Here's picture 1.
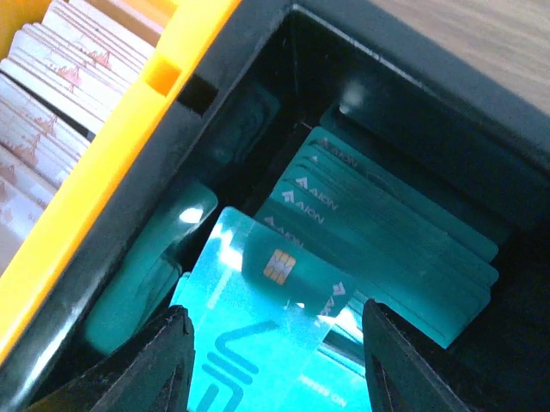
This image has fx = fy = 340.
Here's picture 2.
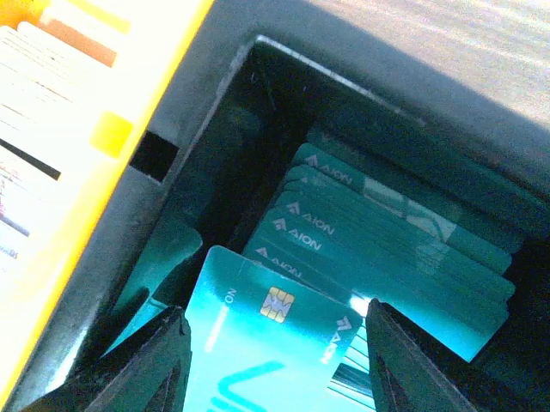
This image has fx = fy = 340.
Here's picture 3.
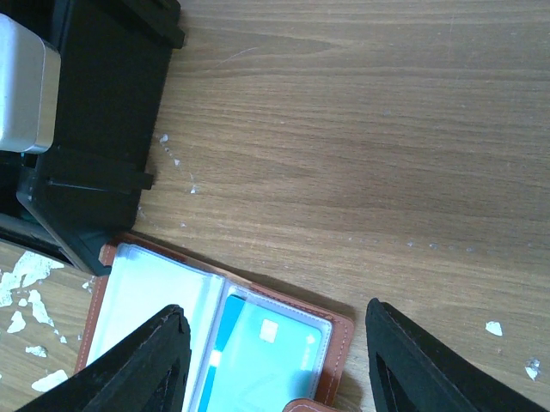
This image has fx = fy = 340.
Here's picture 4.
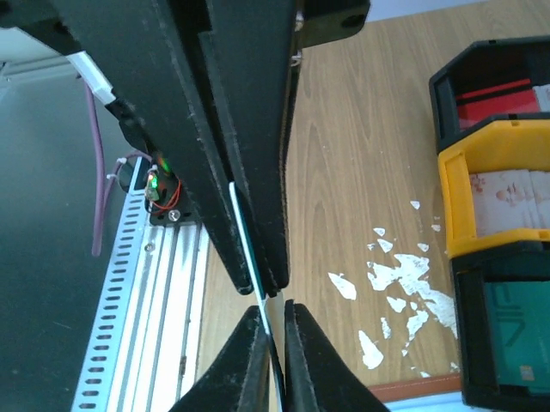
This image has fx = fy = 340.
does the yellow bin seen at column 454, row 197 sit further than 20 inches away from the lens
Nope
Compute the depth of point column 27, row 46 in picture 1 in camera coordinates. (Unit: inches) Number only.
5.5
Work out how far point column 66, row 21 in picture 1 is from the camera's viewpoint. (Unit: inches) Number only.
5.6
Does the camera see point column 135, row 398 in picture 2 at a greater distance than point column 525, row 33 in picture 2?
Nope
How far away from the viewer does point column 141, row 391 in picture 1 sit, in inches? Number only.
2.6
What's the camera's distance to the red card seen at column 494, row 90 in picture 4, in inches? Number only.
15.9
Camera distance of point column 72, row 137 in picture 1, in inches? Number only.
5.4
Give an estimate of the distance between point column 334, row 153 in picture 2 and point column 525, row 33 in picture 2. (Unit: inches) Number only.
3.4
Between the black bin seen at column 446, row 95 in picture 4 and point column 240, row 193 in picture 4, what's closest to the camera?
point column 240, row 193 in picture 4
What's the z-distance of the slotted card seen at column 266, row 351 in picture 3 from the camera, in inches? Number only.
6.8
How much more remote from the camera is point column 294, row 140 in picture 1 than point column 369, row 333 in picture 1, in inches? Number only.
2.1
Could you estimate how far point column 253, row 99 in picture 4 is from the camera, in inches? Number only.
2.7
